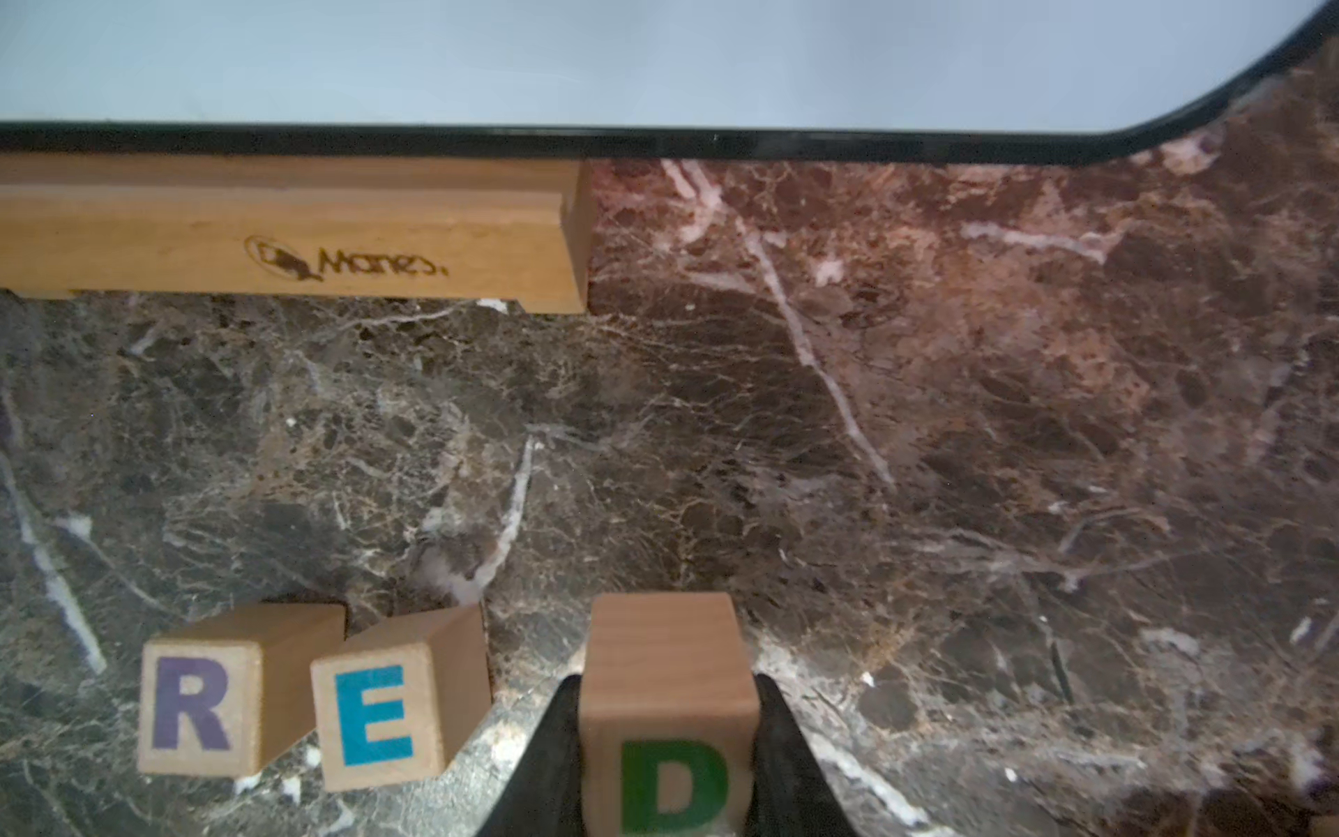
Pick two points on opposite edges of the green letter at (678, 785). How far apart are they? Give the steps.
True size ≈ 1.8 cm
Edge pixels: (622, 787), (728, 785)
Size in the image = √((728 − 622)² + (787 − 785)²) = 106 px
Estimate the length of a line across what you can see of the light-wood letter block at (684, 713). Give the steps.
True size ≈ 3.0 cm
Edge pixels: (578, 716), (760, 711)
Size in the image = √((760 − 578)² + (716 − 711)²) = 182 px
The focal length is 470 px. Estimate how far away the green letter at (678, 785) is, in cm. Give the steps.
Distance from the camera = focal length × true size / size in the image = 470 × 1.8 / 106 = 8.0 cm
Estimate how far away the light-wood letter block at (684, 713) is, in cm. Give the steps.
Distance from the camera = focal length × true size / size in the image = 470 × 3.0 / 182 = 7.7 cm
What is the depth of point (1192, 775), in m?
0.130
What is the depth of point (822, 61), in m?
0.077
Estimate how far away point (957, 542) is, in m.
0.135
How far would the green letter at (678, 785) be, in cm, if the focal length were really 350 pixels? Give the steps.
Distance from the camera = focal length × true size / size in the image = 350 × 1.8 / 106 = 5.9 cm
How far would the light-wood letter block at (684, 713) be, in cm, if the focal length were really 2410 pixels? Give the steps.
Distance from the camera = focal length × true size / size in the image = 2410 × 3.0 / 182 = 39.7 cm
